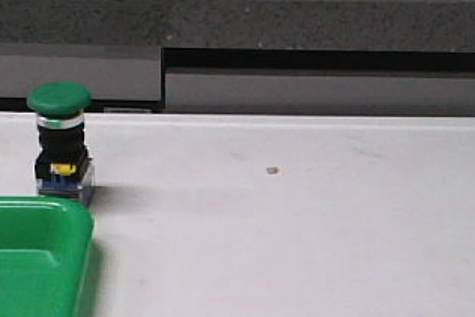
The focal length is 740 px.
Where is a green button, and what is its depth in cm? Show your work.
Pixel: (59, 99)
Edges: (27, 99), (90, 99)
Size in the image = 90 - 27 = 63 px
Real size: about 3.7 cm
Depth = focal length * real size / size in the image = 740 * 3.7 / 63 = 43.5 cm
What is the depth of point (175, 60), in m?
0.592
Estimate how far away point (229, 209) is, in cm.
47.6
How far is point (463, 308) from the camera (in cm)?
39.3
